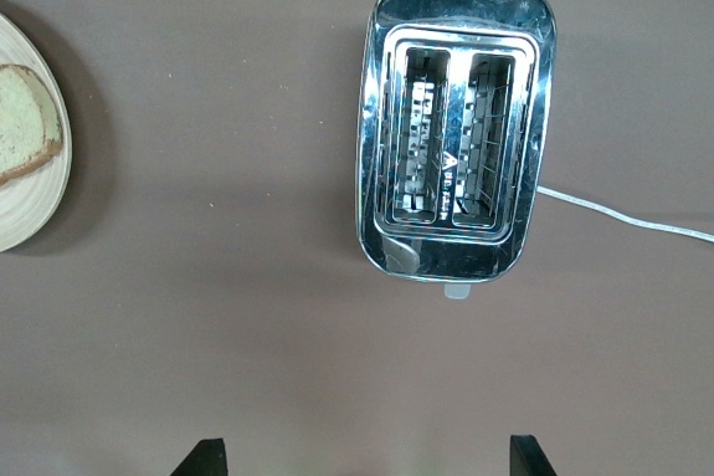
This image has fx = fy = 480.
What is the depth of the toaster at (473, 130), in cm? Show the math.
Actual size ≈ 15.1 cm
Opposite edges: (359, 119), (543, 137)
Size in pixels = √((543 − 359)² + (137 − 119)²) = 185 px
Depth = focal length × actual size / size in pixels = 480 × 15.1 / 185 = 39.2 cm
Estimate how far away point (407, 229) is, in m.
0.41
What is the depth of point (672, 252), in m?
0.60
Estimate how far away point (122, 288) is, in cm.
63.3
